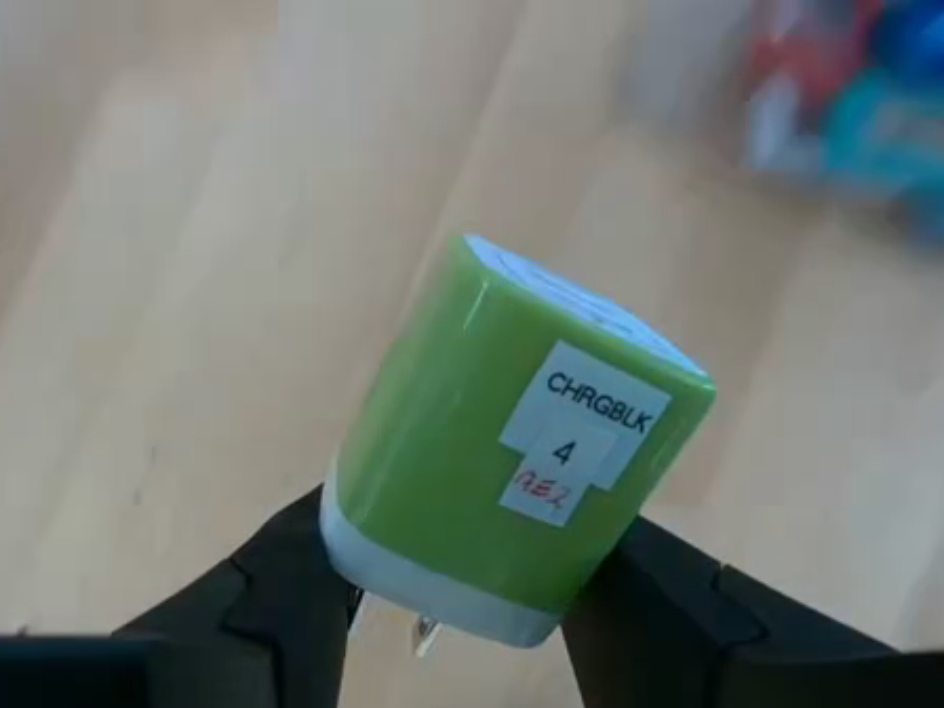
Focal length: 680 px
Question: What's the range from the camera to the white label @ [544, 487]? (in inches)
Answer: That's 2.9 in.

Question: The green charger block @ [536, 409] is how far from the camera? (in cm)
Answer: It's 7.0 cm away.

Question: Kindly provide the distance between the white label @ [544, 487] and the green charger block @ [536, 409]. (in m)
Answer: About 0.009 m apart.

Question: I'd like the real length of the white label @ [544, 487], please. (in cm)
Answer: It's about 1.2 cm long.

